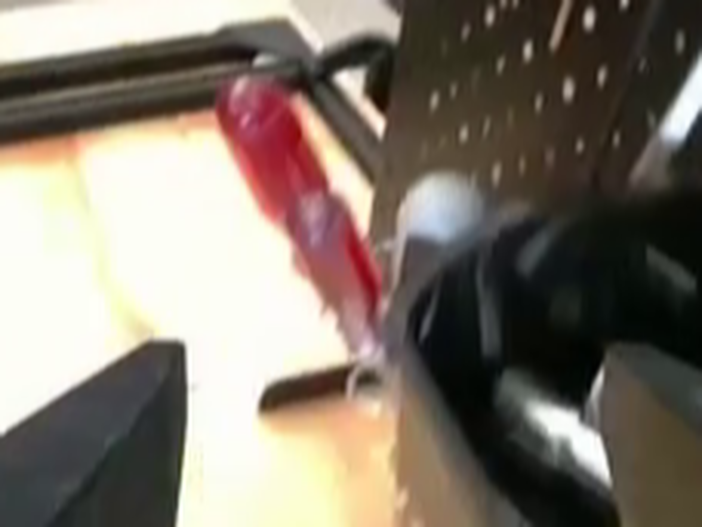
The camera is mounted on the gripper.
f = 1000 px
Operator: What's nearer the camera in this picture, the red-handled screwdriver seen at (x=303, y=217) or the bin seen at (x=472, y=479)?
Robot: bin
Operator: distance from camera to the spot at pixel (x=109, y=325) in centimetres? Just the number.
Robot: 55.1
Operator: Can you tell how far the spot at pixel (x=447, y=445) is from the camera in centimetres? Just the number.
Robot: 16.3
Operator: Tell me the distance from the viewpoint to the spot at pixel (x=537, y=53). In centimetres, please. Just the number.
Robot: 32.8
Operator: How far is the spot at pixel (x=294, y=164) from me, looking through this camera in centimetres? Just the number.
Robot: 34.6
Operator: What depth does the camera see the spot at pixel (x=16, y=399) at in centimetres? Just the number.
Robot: 50.6
